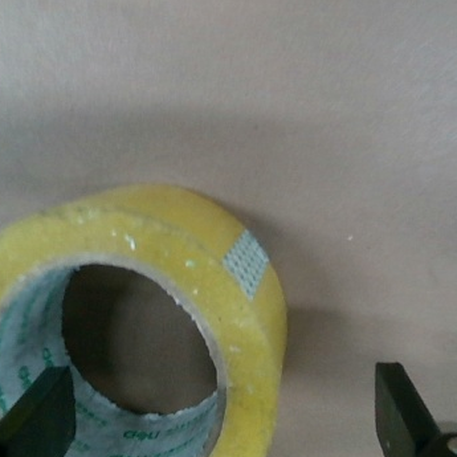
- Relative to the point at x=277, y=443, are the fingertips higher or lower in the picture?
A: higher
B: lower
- A
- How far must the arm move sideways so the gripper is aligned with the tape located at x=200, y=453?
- 0.7 centimetres left
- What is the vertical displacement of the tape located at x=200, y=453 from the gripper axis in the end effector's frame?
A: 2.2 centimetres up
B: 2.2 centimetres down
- B
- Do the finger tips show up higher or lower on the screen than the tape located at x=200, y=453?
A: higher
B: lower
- A
